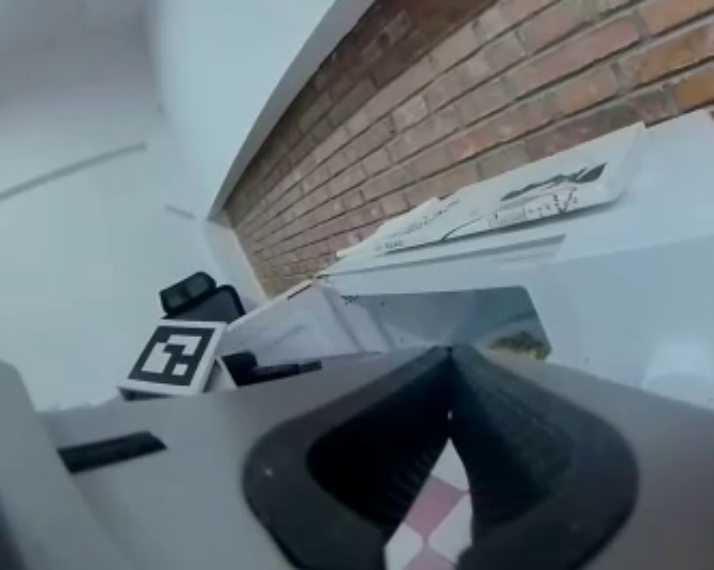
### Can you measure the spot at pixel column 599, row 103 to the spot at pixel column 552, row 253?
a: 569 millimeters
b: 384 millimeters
b

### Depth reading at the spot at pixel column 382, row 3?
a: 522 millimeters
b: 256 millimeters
a

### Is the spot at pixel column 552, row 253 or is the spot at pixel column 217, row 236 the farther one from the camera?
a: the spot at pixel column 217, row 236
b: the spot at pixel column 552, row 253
a

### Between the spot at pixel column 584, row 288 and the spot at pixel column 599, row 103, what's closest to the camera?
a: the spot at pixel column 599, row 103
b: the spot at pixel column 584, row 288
b

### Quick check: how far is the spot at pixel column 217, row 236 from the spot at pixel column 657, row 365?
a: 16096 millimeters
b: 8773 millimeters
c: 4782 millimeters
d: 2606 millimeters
d

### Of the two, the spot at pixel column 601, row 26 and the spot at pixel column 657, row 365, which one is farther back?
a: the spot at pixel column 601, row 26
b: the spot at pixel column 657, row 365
a

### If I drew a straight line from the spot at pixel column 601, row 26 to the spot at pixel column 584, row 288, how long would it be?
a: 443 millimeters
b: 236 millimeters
a

